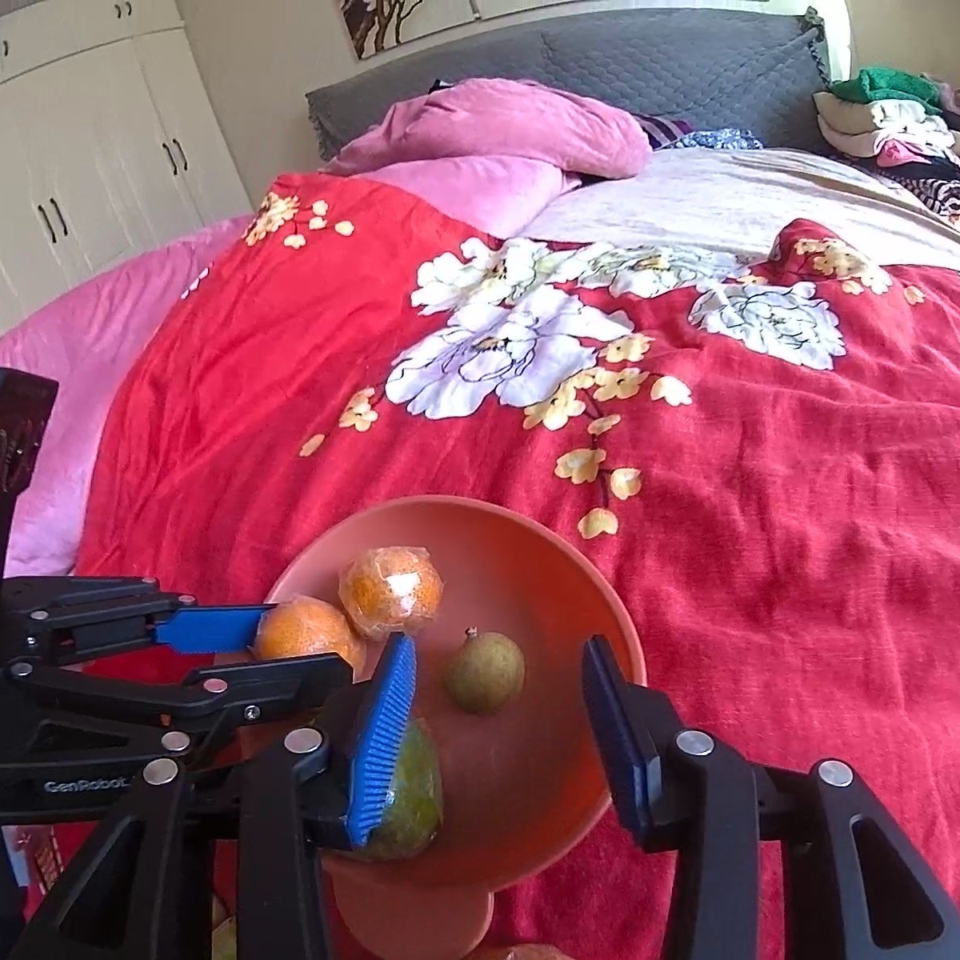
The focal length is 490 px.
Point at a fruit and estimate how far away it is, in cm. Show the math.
Location: (486, 673)
Opposite edges: (454, 655), (517, 692)
Span in pixels = √((517 - 454)² + (692 - 655)²) = 73 px
Physical span ≈ 2.3 cm
Distance from the camera = focal length · physical span / span in pixels = 490 · 2.3 / 73 = 15.4 cm
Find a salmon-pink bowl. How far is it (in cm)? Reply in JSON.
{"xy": [522, 774], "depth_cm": 13.2}
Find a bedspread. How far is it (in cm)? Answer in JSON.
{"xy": [851, 489], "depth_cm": 16.1}
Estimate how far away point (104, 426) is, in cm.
28.8
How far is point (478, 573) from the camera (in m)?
0.18
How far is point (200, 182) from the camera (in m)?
1.76
